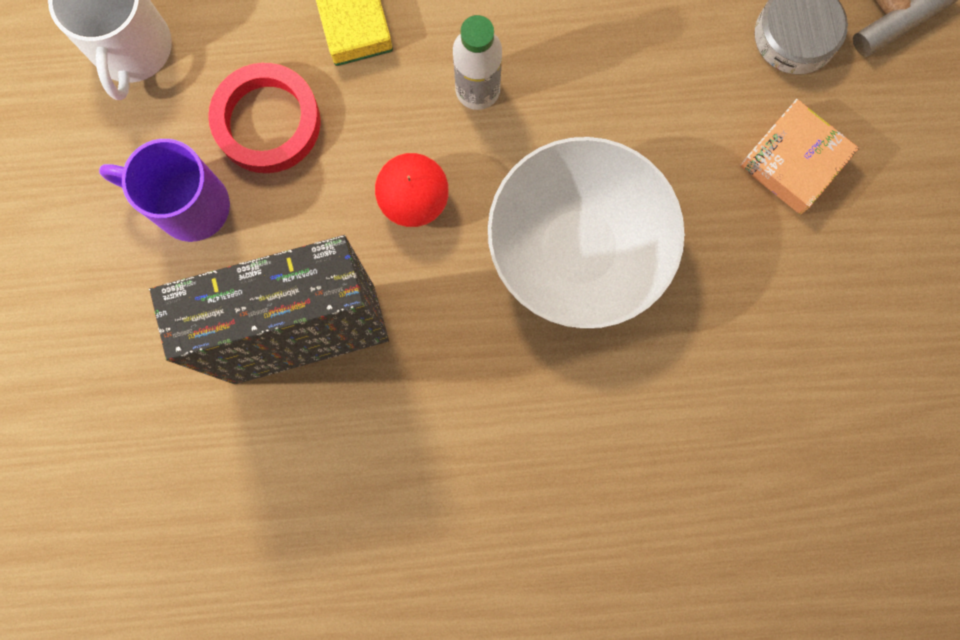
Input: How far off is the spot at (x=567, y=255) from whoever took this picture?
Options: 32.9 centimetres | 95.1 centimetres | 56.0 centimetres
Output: 95.1 centimetres
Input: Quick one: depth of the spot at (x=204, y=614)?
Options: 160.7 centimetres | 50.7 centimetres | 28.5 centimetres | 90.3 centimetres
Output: 90.3 centimetres
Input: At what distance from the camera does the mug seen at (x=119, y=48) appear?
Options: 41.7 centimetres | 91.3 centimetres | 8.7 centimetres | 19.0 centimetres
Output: 91.3 centimetres
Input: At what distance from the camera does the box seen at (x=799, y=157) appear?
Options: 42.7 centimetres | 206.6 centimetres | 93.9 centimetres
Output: 93.9 centimetres
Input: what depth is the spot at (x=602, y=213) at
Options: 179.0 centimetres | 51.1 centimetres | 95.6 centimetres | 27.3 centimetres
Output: 95.6 centimetres
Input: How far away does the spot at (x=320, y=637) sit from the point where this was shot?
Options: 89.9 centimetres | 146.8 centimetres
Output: 89.9 centimetres
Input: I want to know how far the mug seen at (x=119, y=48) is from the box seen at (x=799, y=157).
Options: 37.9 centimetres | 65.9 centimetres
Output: 65.9 centimetres
